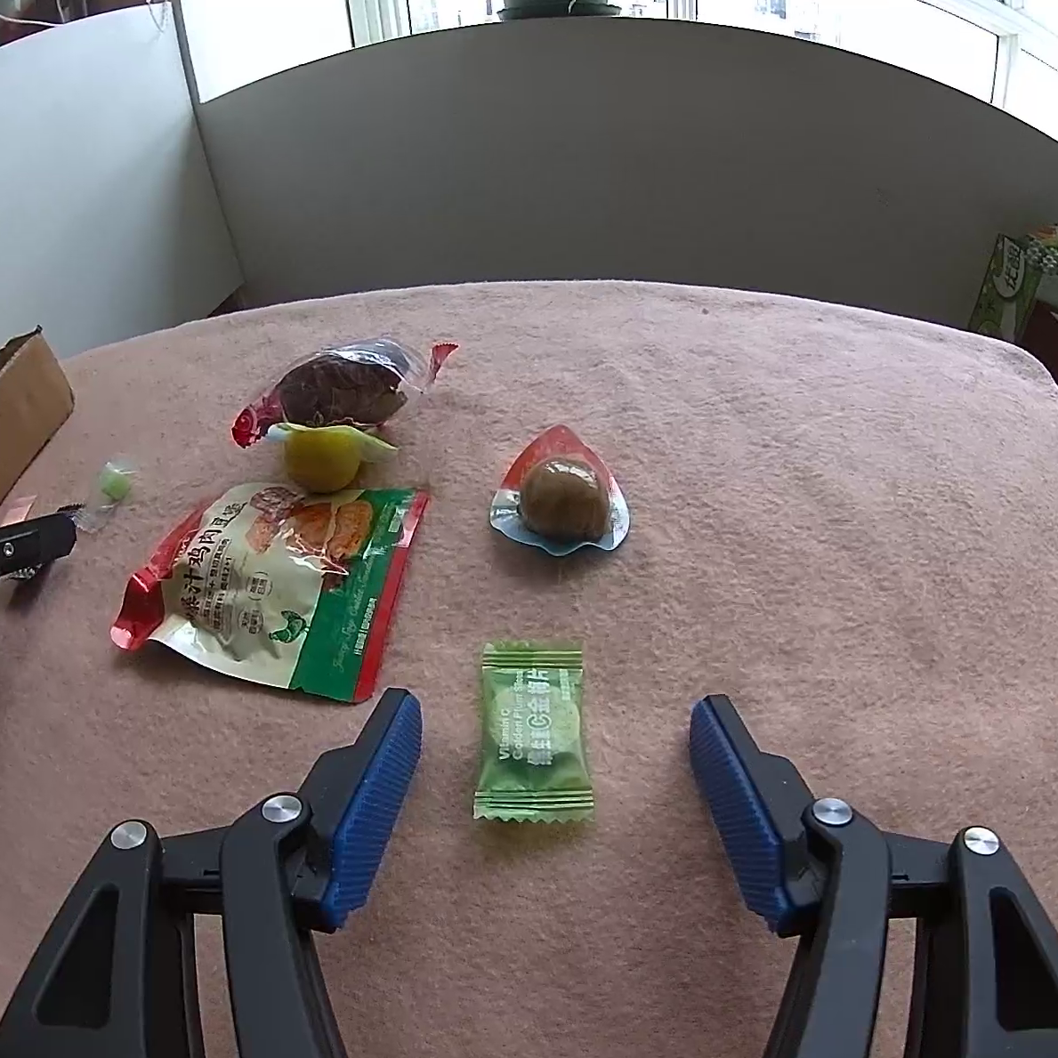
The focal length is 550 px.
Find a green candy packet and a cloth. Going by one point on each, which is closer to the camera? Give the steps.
Green candy packet: pixel (535, 777), depth: about 10.9 cm
Cloth: pixel (881, 540), depth: about 14.9 cm
Compare the depths: 10.9 < 14.9
Closer: green candy packet
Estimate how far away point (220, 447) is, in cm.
19.9
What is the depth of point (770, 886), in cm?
6.4
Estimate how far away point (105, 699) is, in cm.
12.7
